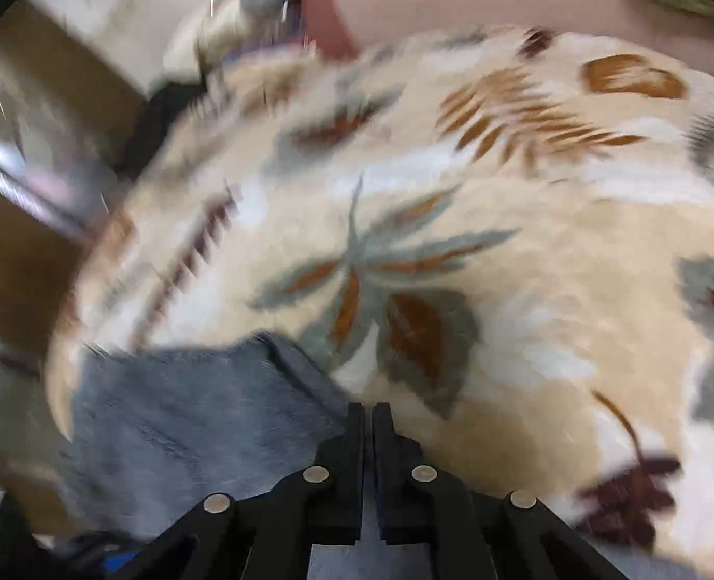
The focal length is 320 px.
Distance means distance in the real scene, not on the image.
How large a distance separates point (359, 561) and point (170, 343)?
225 millimetres

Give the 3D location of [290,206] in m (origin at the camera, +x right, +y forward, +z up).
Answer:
(-0.053, 0.247, 0.068)

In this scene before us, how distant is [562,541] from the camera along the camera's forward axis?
0.041 meters

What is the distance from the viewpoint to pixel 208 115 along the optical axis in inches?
19.23

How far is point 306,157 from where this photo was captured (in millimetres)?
276

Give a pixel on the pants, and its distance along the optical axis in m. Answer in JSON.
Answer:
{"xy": [192, 419], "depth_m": 0.162}

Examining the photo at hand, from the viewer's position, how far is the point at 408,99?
0.261 metres

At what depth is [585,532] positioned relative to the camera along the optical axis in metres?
0.076

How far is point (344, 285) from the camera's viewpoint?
0.189m

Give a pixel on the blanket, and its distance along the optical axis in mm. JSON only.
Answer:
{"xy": [513, 253], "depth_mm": 152}

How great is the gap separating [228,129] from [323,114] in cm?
19.3

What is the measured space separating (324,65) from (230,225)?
35.6cm

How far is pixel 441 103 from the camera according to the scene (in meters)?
0.238

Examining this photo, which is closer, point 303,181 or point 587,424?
point 587,424

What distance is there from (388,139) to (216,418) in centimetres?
23.5

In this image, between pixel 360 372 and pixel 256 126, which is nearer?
pixel 360 372

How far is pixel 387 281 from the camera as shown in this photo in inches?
6.97

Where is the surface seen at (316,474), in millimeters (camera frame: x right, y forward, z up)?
(-11, 73, -48)

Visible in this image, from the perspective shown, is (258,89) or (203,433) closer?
(203,433)
